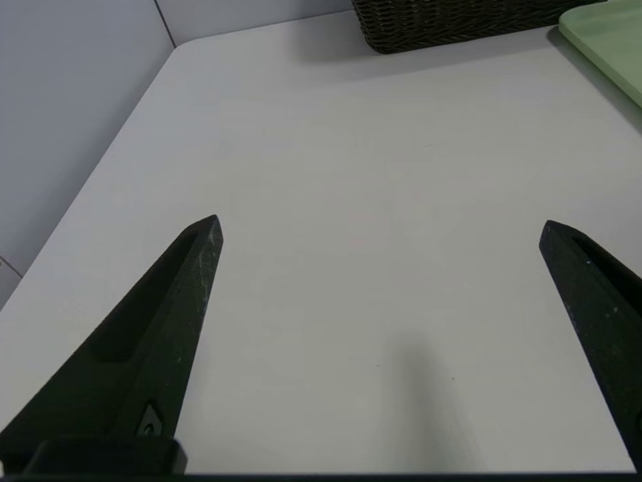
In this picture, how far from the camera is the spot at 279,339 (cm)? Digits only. 21.5
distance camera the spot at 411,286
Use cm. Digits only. 22.1
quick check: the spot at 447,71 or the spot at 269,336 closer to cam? spot at 269,336
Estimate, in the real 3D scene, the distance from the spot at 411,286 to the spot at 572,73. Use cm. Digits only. 25.2
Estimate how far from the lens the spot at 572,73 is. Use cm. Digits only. 33.7
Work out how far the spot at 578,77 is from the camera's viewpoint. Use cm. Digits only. 33.2
